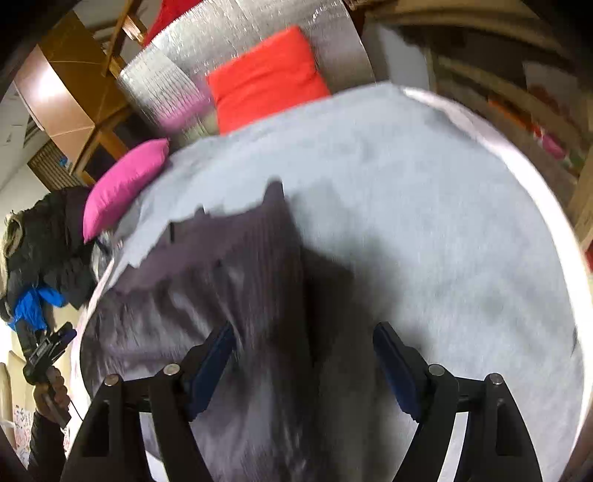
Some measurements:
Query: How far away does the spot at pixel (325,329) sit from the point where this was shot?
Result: 20.5 centimetres
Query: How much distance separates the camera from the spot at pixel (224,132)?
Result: 65.2 centimetres
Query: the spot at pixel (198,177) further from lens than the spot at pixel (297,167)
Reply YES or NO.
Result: YES
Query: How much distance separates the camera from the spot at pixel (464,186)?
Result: 21.5 centimetres
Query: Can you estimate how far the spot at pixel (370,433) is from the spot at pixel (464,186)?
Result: 28.0 centimetres
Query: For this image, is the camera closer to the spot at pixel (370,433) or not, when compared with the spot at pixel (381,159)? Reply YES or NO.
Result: YES
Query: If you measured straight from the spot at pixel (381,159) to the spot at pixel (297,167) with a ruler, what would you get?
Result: 14.6 centimetres
